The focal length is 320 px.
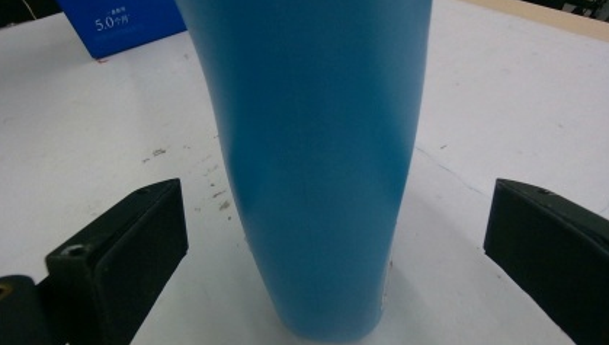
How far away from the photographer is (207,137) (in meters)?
0.224

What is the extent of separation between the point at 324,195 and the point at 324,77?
0.028 m

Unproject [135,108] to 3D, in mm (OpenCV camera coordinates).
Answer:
(-140, -53, 261)

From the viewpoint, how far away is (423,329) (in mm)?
125

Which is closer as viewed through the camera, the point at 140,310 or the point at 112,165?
the point at 140,310

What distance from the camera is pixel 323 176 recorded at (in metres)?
0.069

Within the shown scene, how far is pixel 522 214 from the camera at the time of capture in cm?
7.9

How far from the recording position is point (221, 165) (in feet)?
0.668

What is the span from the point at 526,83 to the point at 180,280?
26.0cm

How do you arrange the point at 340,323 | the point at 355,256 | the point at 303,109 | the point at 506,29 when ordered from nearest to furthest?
the point at 303,109, the point at 355,256, the point at 340,323, the point at 506,29

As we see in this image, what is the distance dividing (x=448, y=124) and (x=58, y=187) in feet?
0.849

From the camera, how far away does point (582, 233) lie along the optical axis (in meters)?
0.065

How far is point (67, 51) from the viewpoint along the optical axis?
0.359 meters

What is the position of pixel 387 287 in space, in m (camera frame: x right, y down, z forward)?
(0.036, 0.051, 0.139)

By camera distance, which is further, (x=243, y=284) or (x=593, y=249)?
(x=243, y=284)

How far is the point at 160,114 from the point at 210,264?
5.82 inches

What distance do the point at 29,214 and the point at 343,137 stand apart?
22.1cm

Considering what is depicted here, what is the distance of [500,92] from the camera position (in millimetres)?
222

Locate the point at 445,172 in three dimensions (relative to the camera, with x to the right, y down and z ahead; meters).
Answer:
(0.080, 0.000, 0.179)

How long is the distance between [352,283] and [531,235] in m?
0.049

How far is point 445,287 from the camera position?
136 millimetres

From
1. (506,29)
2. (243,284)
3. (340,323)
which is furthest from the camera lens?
(506,29)

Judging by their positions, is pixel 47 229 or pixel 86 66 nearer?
pixel 47 229
